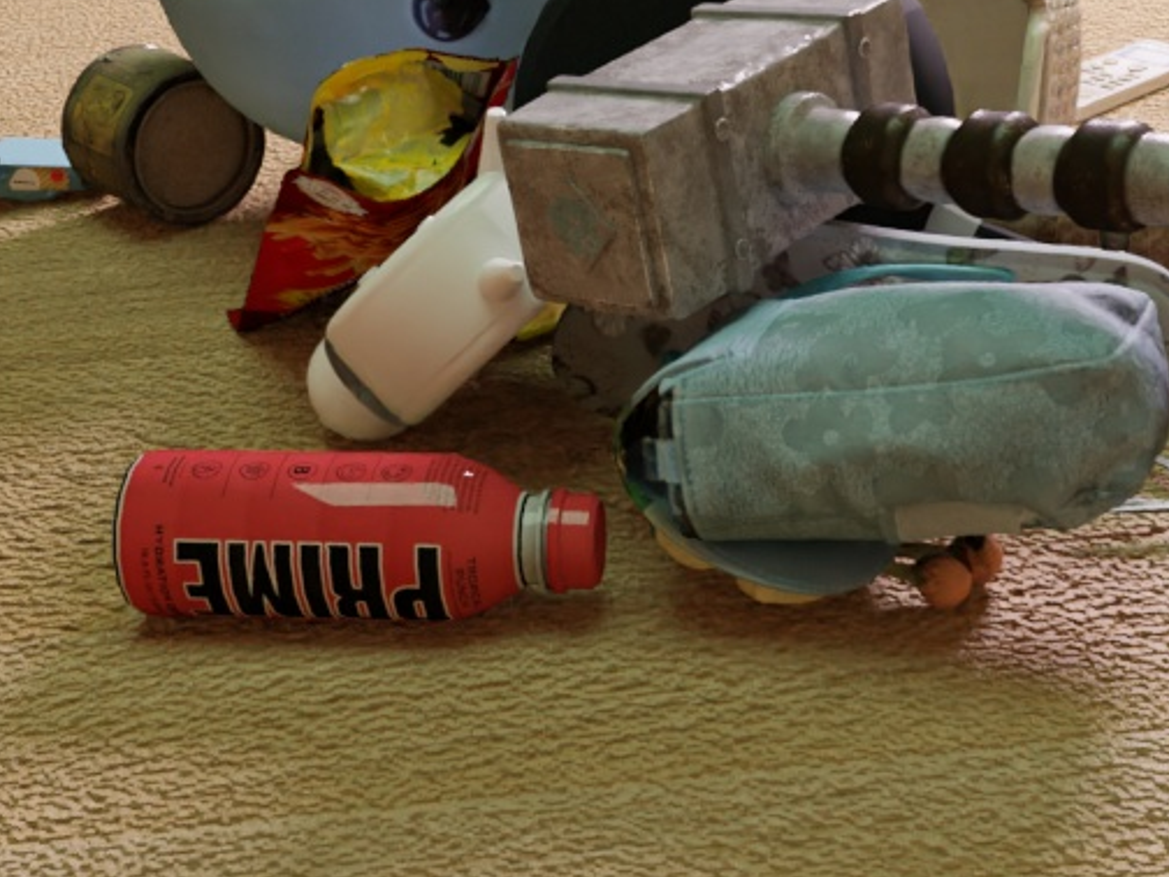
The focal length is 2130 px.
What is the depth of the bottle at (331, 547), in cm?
78.5
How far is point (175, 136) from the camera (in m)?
1.152
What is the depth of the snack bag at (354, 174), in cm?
99.0
